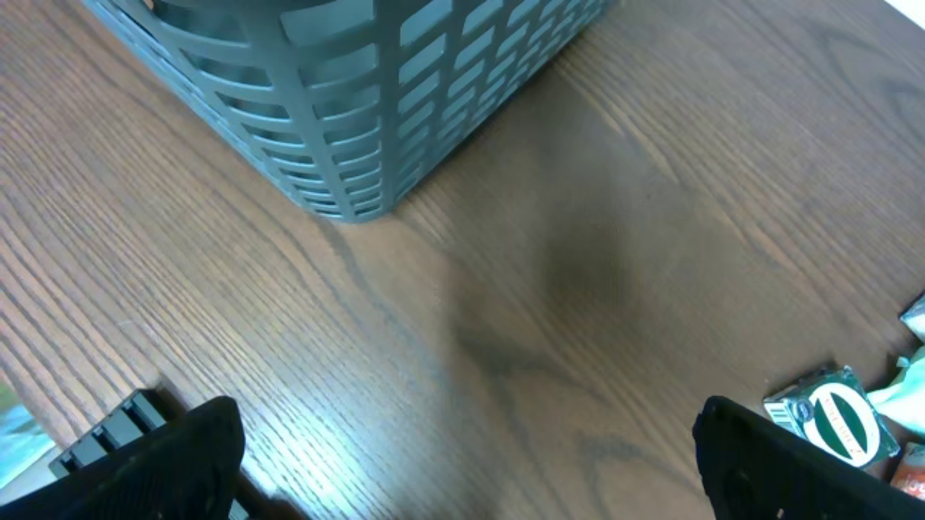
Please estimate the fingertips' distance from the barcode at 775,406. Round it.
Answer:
The barcode at 775,406 is 0.34 metres away.
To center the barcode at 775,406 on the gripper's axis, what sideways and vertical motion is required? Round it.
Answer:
The in-plane displacement from the gripper axis to the barcode at 775,406 amounts to 0.22 metres to the right and 0.17 metres down.
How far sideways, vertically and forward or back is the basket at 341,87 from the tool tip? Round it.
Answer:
The move is 0.04 metres to the left, 0.05 metres up and 0.11 metres forward.
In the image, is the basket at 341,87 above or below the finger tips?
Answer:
The basket at 341,87 appears above the finger tips in the image.
